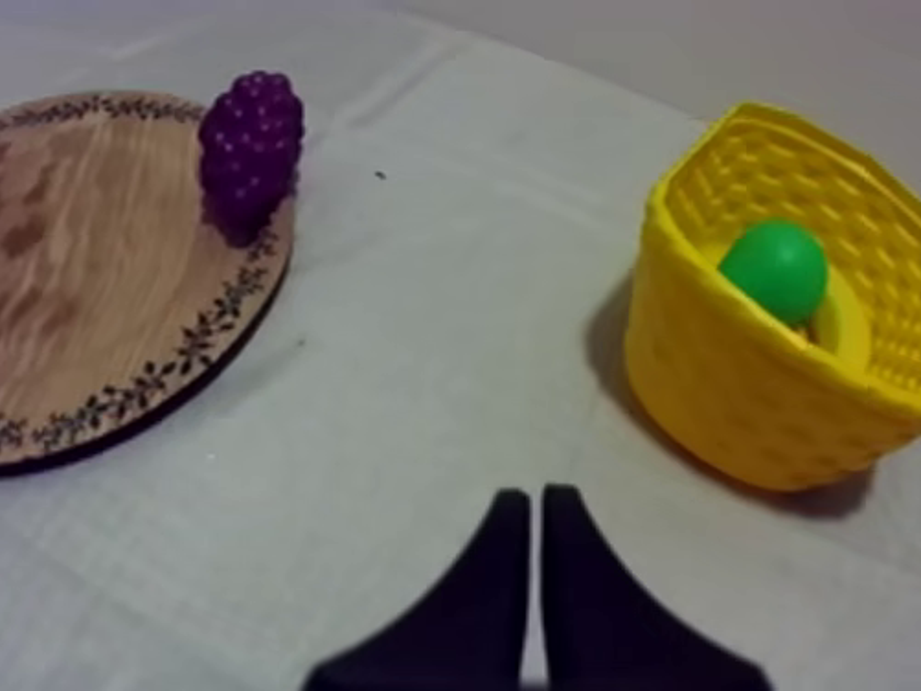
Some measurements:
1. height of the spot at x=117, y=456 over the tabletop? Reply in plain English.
Its height is 0 mm.
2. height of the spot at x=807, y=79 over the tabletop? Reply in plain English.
Its height is 75 mm.
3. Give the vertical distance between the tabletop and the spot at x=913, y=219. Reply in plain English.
Its height is 90 mm.
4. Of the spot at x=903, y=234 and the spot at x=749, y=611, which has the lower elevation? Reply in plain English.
It's the spot at x=749, y=611.
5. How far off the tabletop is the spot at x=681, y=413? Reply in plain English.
It's 26 mm up.
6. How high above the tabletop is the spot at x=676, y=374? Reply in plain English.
Its height is 45 mm.
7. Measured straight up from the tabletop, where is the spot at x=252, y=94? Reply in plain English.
It's 60 mm up.
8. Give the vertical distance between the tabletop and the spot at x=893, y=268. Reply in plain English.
Its height is 56 mm.
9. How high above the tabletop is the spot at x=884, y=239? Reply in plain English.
Its height is 66 mm.
